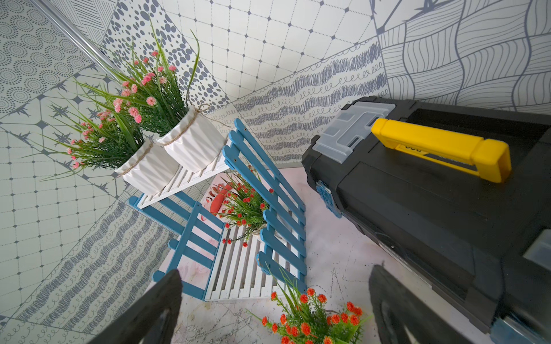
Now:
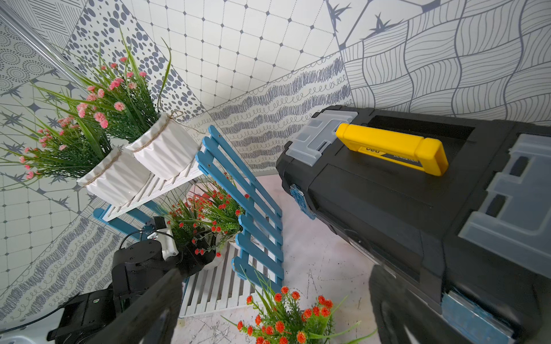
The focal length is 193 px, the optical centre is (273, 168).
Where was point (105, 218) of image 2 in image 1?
[139, 206]
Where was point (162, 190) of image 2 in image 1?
[191, 182]
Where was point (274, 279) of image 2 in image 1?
[296, 275]
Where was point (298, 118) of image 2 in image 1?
[326, 109]
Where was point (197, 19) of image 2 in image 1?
[224, 7]
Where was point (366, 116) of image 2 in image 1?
[406, 109]
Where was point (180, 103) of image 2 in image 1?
[206, 94]
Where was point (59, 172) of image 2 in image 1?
[99, 162]
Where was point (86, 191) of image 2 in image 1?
[122, 179]
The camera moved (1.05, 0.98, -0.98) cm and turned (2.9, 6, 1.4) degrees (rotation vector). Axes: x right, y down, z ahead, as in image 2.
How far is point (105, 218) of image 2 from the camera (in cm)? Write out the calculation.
Same point in image 1: (139, 206)
Lens distortion: small
With the camera's turn undone = (139, 206) rotated by (-2.9, -6, -1.4) degrees = (106, 224)
Shift in y = 224 - 218 = 6 px, too small to triangulate
Depth ~ 39.9 cm
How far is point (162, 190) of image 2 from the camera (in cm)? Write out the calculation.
Same point in image 1: (191, 182)
Lens distortion: small
With the camera's turn undone = (191, 182) rotated by (-2.9, -6, -1.4) degrees = (166, 195)
Shift in y = 195 - 190 = 5 px, too small to triangulate
Depth ~ 34.4 cm
